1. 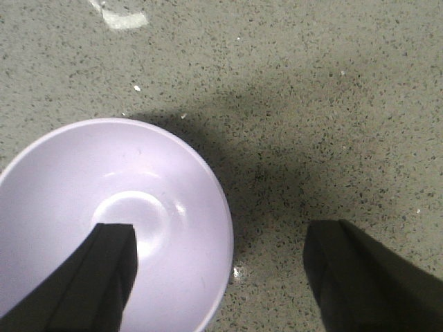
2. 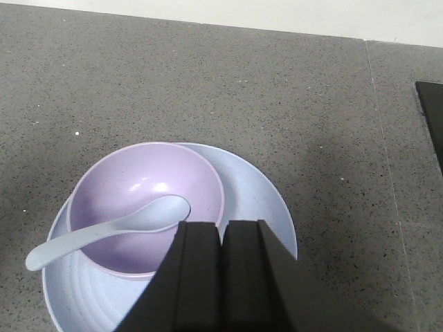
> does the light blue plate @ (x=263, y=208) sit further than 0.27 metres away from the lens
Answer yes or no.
Yes
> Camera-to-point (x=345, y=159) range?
Roughly 0.408 metres from the viewpoint.
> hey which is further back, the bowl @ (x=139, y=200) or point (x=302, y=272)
The bowl @ (x=139, y=200) is the more distant one.
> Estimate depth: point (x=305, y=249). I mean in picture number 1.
Approximately 0.112 metres.
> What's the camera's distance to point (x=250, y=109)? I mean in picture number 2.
Roughly 0.457 metres from the viewpoint.
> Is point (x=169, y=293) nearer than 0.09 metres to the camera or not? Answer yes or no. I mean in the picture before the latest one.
No
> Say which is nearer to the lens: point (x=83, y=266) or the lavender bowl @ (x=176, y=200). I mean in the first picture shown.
Point (x=83, y=266) is in front.
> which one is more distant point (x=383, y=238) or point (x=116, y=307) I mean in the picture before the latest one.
Point (x=383, y=238) is further away.
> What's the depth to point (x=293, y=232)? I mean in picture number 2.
Approximately 0.314 metres.
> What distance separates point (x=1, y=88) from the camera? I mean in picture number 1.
It's about 0.256 metres away.
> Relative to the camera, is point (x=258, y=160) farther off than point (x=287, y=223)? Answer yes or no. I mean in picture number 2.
Yes
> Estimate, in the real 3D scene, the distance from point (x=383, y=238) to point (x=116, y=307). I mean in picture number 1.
Around 0.213 metres.
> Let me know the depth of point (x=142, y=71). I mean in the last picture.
Roughly 0.505 metres.
